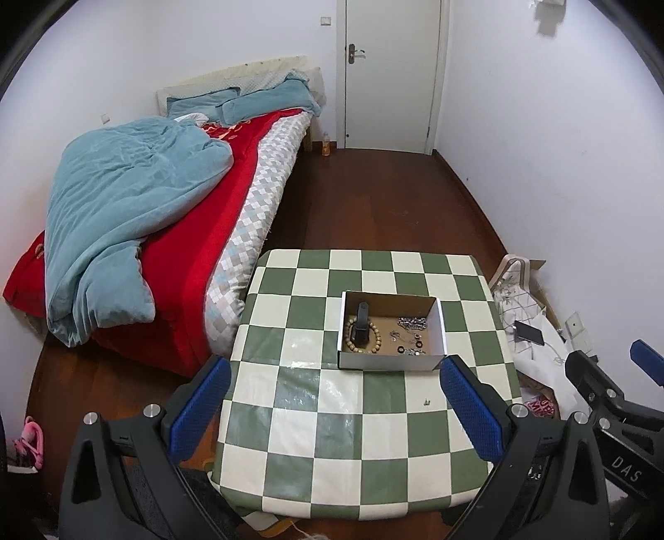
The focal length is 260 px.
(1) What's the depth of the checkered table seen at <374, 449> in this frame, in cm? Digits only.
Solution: 33.2
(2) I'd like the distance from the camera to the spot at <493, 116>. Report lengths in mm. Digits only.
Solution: 1054
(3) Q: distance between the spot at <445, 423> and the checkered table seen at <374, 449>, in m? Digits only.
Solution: 0.129
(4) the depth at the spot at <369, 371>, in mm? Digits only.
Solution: 421
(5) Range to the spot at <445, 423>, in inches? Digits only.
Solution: 13.8
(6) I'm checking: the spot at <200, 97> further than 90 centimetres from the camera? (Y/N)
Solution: Y
